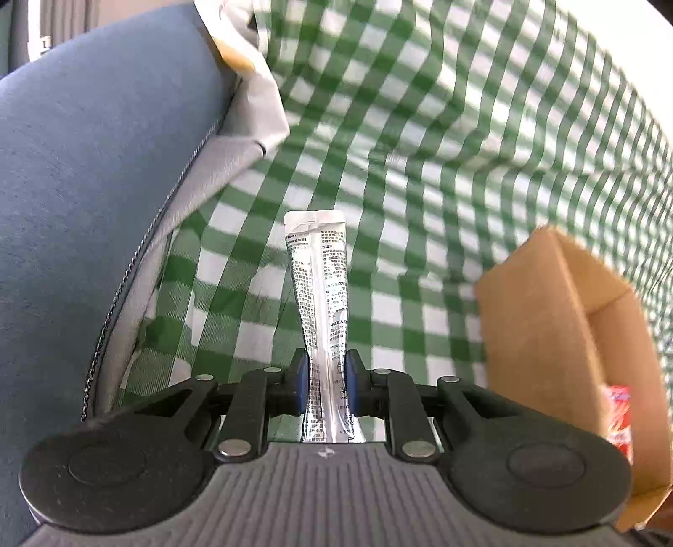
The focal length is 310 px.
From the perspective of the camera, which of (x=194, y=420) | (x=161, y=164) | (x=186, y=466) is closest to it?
(x=186, y=466)

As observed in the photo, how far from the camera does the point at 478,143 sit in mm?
420

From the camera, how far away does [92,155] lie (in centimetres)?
12.5

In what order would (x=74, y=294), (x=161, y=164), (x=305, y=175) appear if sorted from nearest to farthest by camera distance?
(x=74, y=294) < (x=161, y=164) < (x=305, y=175)

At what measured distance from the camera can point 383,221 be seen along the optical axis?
14.44 inches

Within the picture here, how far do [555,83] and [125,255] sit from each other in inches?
25.72

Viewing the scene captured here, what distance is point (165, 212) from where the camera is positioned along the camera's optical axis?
9.91 inches

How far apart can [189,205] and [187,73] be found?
0.124 m

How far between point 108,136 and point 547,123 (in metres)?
0.620

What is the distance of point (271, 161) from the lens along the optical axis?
0.349m

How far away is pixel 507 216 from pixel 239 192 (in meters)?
0.436

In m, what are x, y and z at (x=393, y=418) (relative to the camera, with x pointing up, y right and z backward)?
(-0.035, 0.017, -0.073)

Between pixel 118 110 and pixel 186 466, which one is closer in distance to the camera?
pixel 186 466

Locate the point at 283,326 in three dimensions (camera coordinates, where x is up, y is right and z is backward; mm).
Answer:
(-38, -38, -259)

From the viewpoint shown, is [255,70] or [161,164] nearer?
[161,164]

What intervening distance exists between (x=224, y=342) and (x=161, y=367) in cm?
6.1

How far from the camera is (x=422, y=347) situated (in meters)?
0.298

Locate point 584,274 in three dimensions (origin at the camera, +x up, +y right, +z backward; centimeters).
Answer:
(1.0, 34.7, -32.0)

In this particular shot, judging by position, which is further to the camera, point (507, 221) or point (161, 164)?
point (507, 221)

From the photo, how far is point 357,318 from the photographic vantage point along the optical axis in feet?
0.948

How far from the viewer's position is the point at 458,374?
0.296 metres

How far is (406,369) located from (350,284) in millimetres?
99

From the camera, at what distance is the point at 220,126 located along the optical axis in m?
0.351
